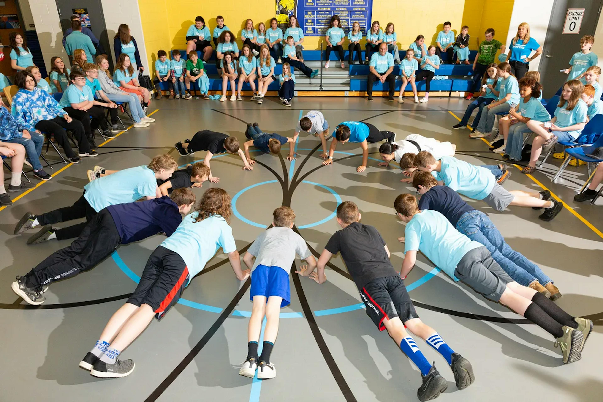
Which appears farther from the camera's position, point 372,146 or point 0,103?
point 372,146

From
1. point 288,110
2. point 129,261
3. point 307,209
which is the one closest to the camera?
point 129,261

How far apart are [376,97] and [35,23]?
946cm

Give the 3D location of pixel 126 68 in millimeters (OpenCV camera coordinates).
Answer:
(-3976, -3023, 8945)

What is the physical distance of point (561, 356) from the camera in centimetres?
317

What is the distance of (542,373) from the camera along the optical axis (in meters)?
3.02

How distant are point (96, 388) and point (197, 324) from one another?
2.87 ft

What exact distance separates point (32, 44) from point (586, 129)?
15.7m

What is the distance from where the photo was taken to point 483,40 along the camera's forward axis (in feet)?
38.4

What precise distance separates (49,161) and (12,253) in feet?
9.75

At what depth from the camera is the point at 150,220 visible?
3.96 m

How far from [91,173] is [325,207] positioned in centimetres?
313

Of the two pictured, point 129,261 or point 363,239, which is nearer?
point 363,239

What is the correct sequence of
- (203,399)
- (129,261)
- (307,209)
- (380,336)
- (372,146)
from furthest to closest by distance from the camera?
(372,146) → (307,209) → (129,261) → (380,336) → (203,399)

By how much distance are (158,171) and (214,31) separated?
862cm

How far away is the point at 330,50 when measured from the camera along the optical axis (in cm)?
1148

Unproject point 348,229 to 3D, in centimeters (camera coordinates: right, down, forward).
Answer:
(43, 26, 362)

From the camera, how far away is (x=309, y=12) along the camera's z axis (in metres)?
11.9

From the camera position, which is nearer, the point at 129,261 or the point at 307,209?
the point at 129,261

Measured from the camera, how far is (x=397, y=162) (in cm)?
611

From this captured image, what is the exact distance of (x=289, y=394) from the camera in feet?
9.40

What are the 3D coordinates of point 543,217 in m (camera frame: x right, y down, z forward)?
(3.09, 0.22, 5.01)

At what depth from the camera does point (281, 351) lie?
3.21 meters
